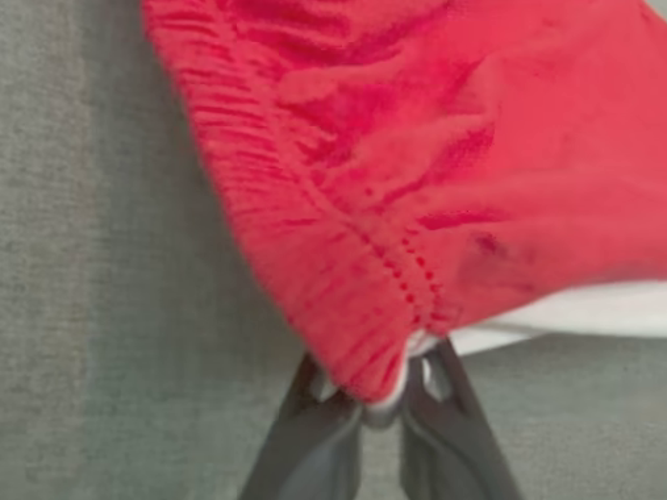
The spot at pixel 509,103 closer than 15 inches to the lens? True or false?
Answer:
true
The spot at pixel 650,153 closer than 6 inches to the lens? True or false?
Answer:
false
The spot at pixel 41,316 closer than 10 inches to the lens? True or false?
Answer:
true
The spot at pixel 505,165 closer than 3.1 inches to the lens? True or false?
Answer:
false
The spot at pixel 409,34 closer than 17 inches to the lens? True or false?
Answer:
true
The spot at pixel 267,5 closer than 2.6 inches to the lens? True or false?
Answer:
false
